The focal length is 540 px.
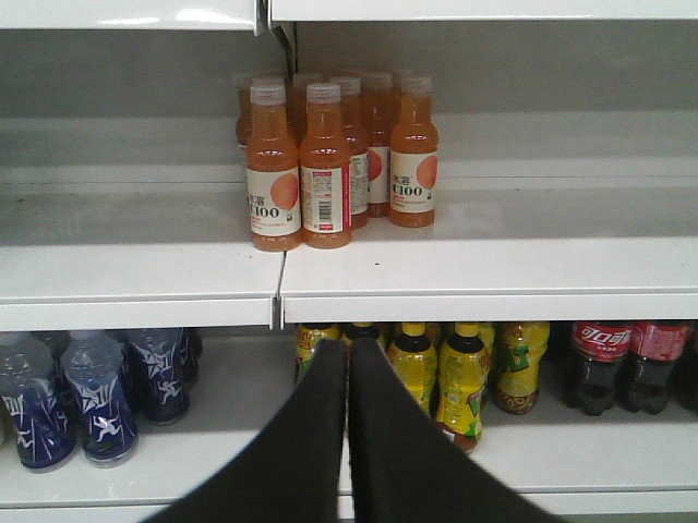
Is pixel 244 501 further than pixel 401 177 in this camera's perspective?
No

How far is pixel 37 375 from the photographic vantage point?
68.8 cm

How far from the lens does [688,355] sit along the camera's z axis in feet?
2.667

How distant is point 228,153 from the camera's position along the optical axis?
0.857 metres

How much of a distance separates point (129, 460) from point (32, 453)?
0.122 m

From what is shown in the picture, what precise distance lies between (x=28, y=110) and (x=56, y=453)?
0.503 m

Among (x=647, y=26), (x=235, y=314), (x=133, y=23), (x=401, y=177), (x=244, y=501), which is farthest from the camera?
(x=647, y=26)

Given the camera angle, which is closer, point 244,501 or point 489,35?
point 244,501

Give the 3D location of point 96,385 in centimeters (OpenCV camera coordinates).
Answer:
(-31.8, 17.9, 69.2)

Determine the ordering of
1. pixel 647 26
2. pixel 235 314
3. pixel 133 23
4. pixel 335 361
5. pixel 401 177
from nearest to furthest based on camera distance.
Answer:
1. pixel 335 361
2. pixel 133 23
3. pixel 235 314
4. pixel 401 177
5. pixel 647 26

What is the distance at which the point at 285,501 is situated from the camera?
6.1 cm

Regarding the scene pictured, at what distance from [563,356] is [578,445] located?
0.529 feet

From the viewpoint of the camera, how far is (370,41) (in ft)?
2.624

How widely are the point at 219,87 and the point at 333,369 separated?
0.787 metres

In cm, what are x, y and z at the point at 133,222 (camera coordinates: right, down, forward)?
(-29.7, -3.2, 75.8)

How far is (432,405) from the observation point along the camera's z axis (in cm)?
75.7

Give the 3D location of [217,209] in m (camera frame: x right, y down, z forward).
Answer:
(-0.191, -0.053, 0.801)

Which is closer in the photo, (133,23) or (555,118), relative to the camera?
(133,23)

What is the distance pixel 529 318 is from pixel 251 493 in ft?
1.851

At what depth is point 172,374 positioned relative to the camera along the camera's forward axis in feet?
2.617

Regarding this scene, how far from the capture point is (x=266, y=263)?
644mm

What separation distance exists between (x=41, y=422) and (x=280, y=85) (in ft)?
1.752

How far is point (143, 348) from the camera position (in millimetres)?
755
